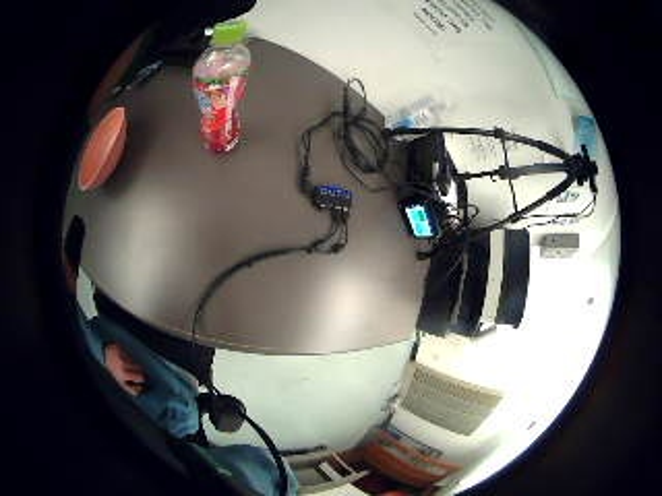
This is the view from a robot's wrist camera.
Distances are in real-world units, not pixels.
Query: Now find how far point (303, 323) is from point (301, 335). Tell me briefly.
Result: About 28 mm, straight-line.
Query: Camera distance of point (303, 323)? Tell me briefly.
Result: The camera is 280 mm from point (303, 323).
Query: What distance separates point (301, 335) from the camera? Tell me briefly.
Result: Close to 276 mm.
